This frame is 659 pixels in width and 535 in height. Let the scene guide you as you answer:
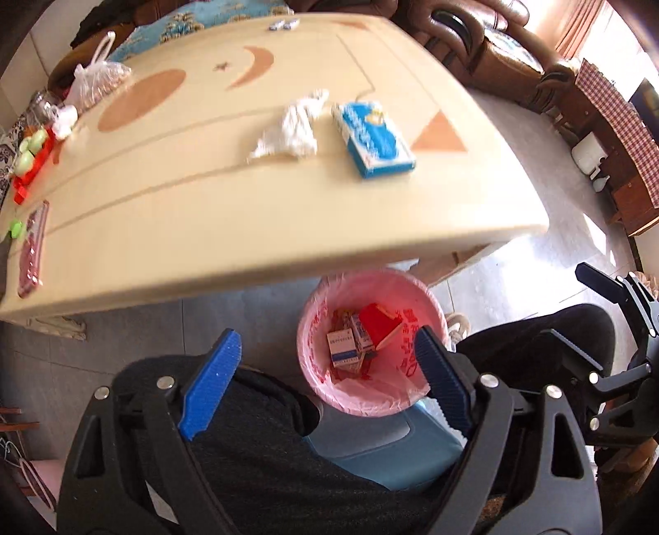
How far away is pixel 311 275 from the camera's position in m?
0.243

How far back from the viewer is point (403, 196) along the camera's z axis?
0.254 metres

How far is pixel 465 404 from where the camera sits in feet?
0.205

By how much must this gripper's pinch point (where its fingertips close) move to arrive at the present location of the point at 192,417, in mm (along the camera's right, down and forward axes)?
(-44, 15, -69)

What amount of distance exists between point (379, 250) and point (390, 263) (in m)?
0.027

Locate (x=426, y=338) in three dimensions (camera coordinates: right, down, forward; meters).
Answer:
(0.042, 0.033, 0.102)

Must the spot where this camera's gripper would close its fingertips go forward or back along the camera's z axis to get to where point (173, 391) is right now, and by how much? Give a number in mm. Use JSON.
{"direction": "back", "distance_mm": 67}

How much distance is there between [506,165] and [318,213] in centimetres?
30.1

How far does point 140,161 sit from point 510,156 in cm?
55.0

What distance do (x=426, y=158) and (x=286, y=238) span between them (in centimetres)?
19.6

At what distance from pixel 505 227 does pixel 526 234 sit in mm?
57

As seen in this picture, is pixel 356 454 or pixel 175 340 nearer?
pixel 356 454

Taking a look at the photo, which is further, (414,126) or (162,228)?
(414,126)

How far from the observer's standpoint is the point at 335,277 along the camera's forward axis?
0.415 metres

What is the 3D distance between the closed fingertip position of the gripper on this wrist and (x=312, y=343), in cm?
37.7

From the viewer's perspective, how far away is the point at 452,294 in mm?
714

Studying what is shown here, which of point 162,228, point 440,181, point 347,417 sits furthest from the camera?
point 347,417

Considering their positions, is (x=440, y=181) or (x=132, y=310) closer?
(x=440, y=181)

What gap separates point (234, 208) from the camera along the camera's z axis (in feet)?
0.769

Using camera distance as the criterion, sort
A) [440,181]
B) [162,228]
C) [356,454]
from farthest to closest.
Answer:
[356,454] → [440,181] → [162,228]

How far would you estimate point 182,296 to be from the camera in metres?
0.224

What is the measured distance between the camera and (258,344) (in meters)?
0.636

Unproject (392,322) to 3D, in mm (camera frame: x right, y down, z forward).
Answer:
(133, 122, 518)

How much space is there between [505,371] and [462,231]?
263 millimetres

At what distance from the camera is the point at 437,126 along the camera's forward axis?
0.990 ft

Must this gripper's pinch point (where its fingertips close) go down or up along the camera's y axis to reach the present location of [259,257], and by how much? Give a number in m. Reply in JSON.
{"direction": "up", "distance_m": 0.041}

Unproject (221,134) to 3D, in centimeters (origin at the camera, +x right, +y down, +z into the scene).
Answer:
(-13.6, -16.3, 26.7)
